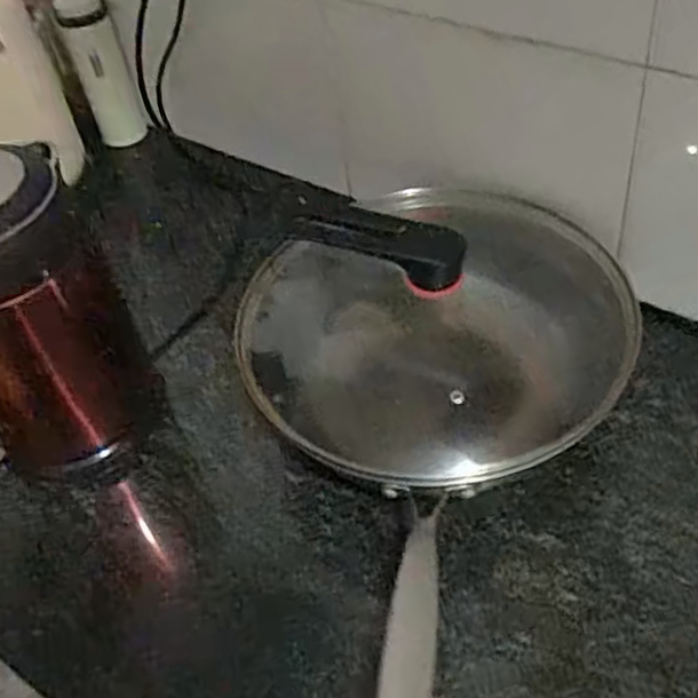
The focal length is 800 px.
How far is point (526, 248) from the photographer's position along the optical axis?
2.575ft

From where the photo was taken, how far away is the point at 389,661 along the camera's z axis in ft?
1.525

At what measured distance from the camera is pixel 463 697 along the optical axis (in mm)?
562

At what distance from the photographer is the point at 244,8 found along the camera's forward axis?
98.5 centimetres

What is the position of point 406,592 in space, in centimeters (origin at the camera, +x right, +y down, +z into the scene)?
(3.6, 14.7, 49.6)

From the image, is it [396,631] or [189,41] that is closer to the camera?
[396,631]

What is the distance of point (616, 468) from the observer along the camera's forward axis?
66.4 cm

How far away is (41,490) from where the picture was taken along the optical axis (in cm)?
76.5

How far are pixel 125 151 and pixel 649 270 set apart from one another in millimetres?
785

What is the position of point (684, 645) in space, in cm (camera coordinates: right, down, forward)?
(23.8, 21.0, 56.3)

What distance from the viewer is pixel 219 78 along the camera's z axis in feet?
3.790

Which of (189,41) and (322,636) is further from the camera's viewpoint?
(189,41)

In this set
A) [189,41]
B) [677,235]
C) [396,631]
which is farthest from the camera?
[189,41]

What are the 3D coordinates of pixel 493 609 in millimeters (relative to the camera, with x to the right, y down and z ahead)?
(108, 192, 598)

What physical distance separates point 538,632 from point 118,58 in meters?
0.893

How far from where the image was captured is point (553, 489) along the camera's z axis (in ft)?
2.147

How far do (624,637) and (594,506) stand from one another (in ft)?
0.346

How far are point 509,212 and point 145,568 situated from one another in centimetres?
48.7

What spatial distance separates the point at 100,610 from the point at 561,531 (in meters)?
0.439

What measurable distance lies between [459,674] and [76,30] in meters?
0.915

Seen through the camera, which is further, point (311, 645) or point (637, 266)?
point (637, 266)

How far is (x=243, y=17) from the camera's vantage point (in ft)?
3.321

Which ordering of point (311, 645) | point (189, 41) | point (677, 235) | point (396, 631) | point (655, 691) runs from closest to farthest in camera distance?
1. point (396, 631)
2. point (655, 691)
3. point (311, 645)
4. point (677, 235)
5. point (189, 41)
